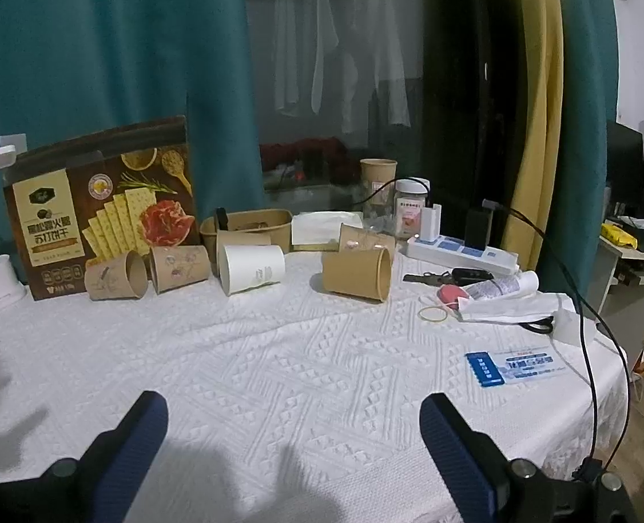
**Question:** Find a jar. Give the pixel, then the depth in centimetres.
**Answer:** (412, 207), 63.4 centimetres

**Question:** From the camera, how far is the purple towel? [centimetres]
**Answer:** No purple towel in this image.

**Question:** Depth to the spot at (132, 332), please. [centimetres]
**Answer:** 39.8 centimetres.

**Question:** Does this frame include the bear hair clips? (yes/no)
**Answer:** No.

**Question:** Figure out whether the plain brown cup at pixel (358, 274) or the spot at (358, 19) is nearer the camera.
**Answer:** The plain brown cup at pixel (358, 274).

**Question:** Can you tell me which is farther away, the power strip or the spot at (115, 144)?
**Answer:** The power strip.

